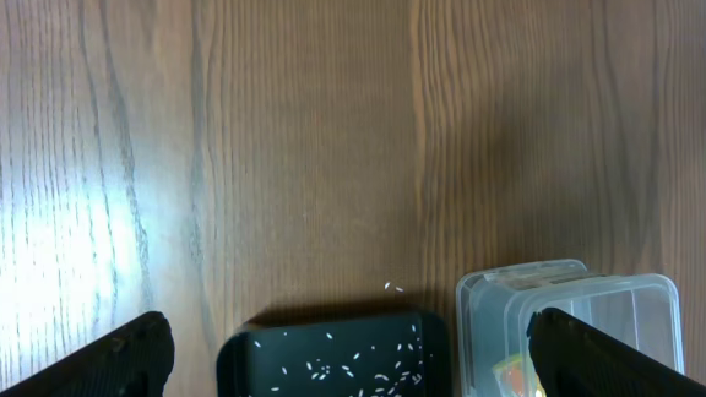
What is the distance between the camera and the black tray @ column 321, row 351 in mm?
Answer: 350
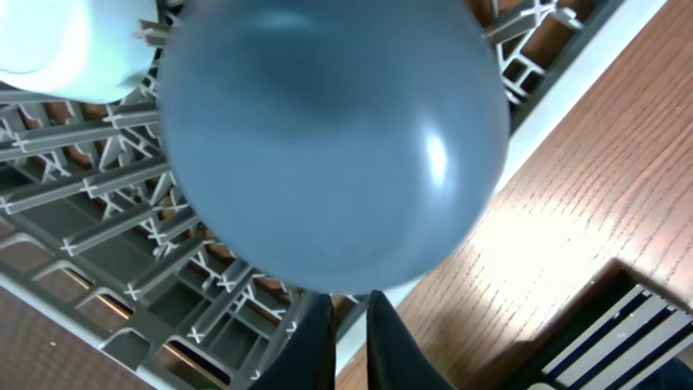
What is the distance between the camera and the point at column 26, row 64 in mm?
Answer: 195
